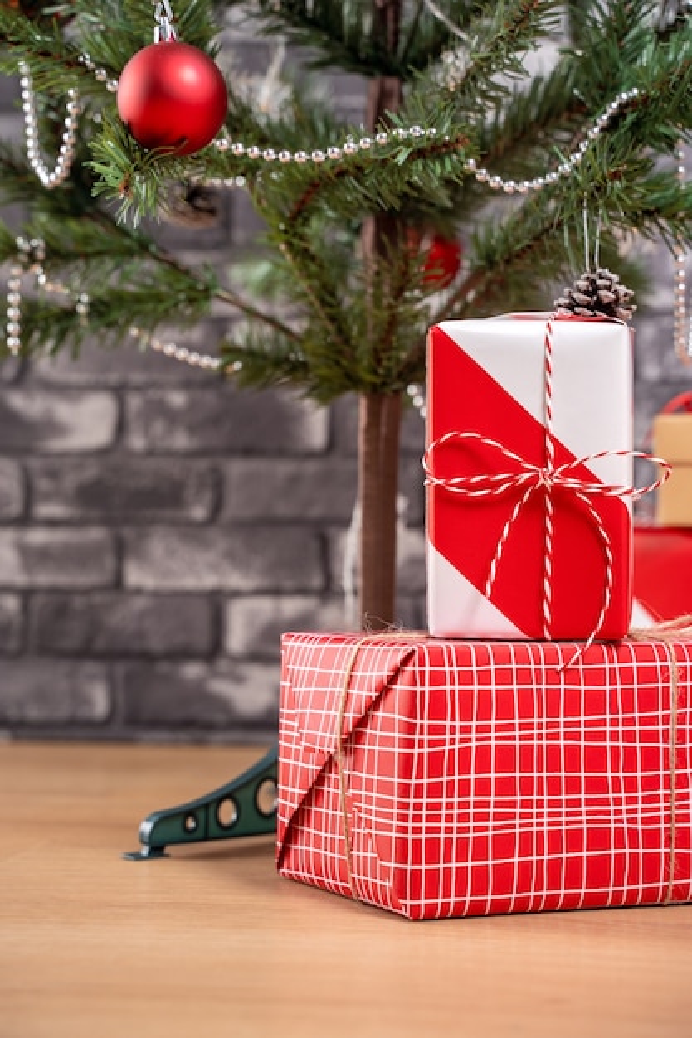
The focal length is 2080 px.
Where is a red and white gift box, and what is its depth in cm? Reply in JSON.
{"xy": [511, 473], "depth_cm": 98.8}
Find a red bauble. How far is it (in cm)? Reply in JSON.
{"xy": [171, 97], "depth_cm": 99.4}
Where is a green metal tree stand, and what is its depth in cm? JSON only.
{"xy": [216, 813], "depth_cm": 115.2}
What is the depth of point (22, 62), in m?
1.063
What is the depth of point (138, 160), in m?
1.002
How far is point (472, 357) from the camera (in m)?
0.990
